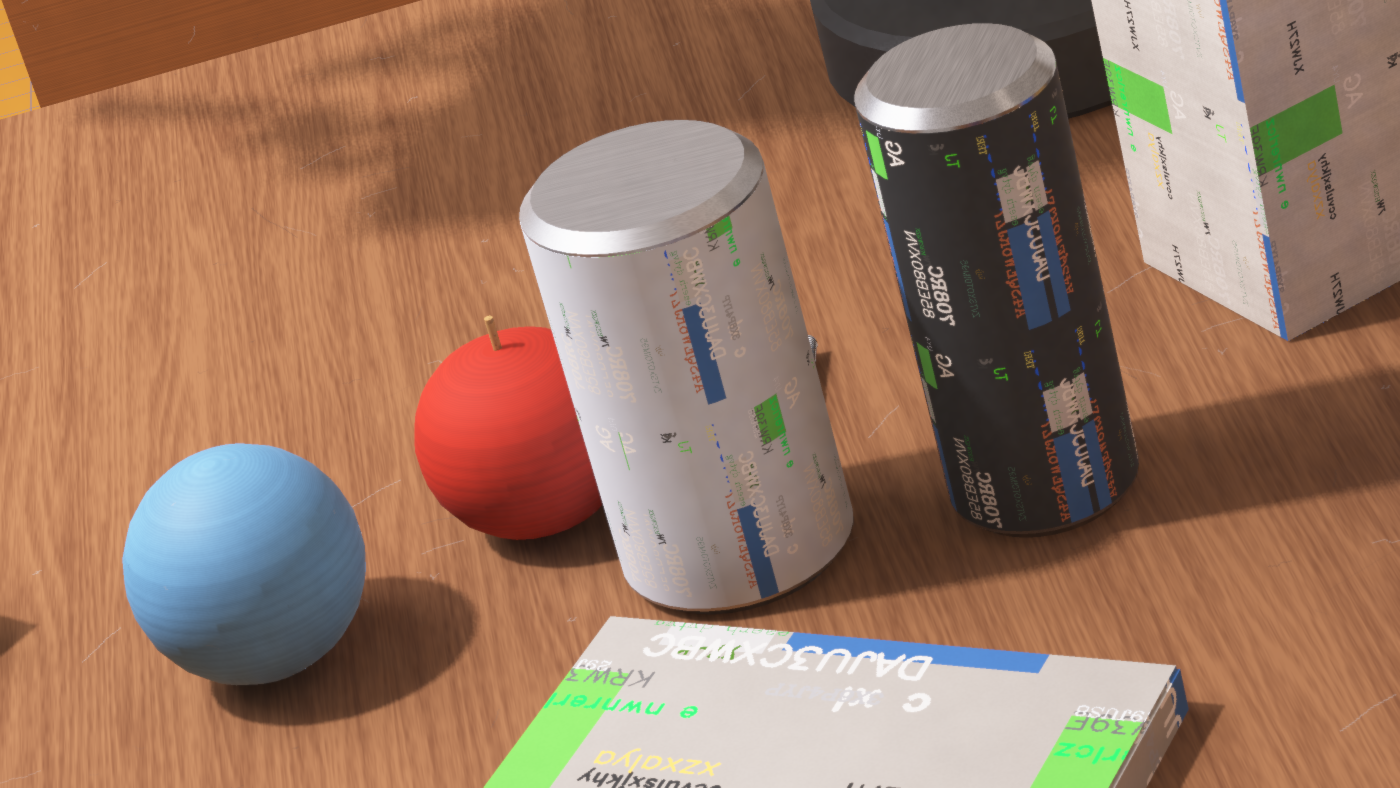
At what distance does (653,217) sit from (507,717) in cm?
14.4

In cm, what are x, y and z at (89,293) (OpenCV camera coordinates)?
(-20.6, -3.4, 129.9)

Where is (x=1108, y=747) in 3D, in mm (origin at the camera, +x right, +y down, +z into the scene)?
(99, 86, 934)

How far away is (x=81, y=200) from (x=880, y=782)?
52.1cm

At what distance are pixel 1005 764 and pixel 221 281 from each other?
1.434 ft

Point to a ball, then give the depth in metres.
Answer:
[244,564], 1.028 metres

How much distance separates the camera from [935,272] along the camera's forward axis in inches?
39.37

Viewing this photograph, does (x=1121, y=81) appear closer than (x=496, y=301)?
Yes

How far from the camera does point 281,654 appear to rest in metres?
1.04

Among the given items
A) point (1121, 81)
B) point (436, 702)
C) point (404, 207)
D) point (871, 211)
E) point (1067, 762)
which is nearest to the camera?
point (1067, 762)

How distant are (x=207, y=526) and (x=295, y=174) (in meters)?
0.33

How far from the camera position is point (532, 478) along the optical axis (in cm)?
106.8

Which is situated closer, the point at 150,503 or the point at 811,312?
the point at 150,503

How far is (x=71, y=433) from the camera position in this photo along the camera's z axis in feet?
4.00

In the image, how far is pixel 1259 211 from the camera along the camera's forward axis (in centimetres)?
107.6

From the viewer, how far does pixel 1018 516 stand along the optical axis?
1.03m

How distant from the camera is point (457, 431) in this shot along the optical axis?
107.0cm

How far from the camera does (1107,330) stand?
102.6 cm
